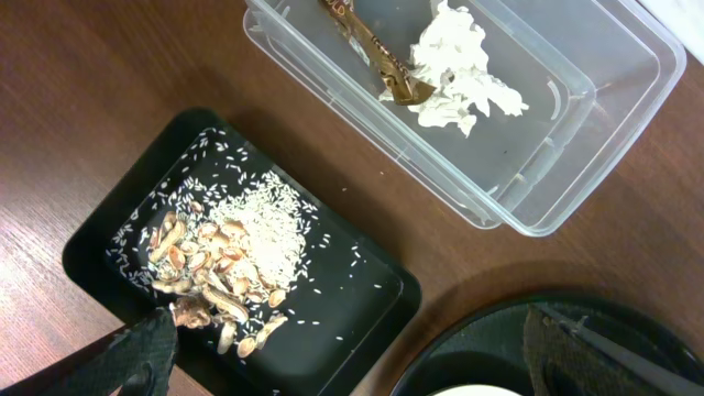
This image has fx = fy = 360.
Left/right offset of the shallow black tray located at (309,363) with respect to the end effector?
1.7 inches to the left
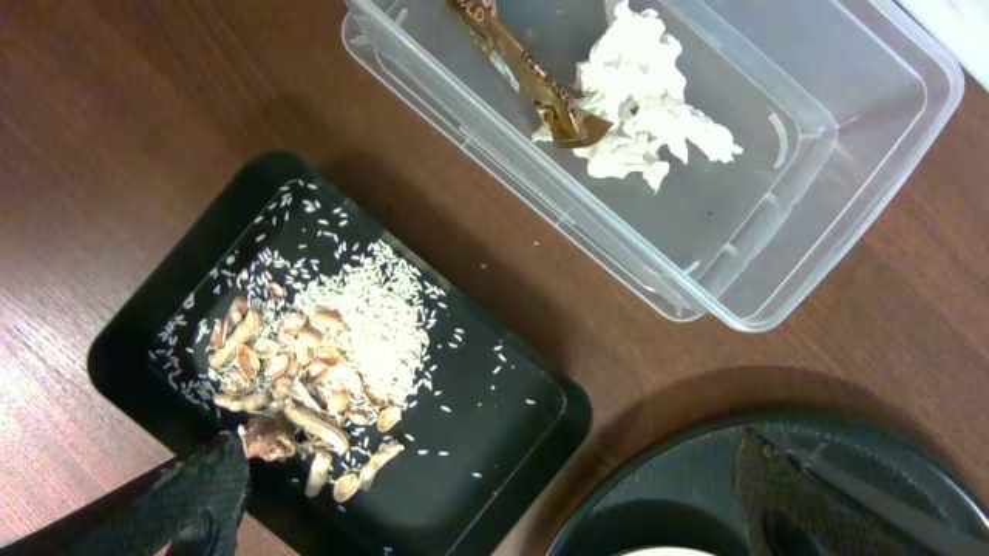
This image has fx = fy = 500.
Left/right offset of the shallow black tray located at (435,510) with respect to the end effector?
1.7 inches to the left
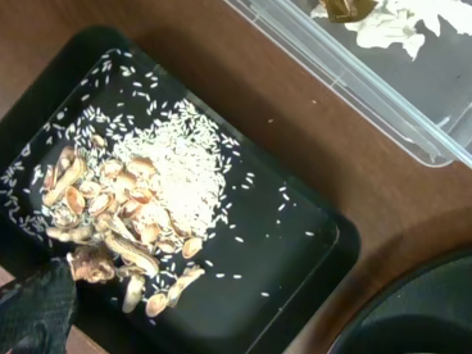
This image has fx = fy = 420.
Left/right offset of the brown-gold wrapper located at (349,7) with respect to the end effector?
2.0 inches to the right
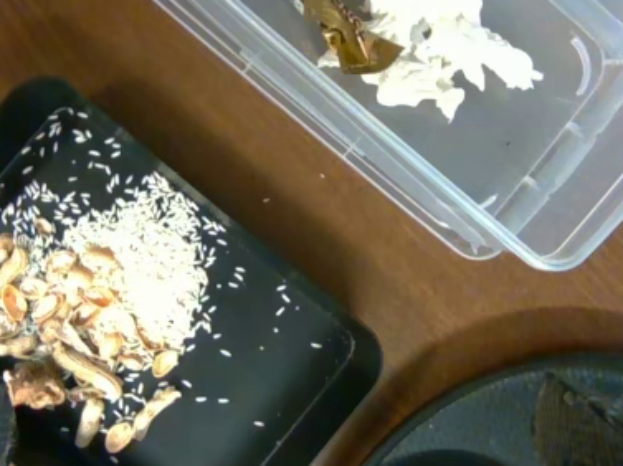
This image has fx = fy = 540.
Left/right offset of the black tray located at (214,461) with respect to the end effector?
1.6 inches to the left
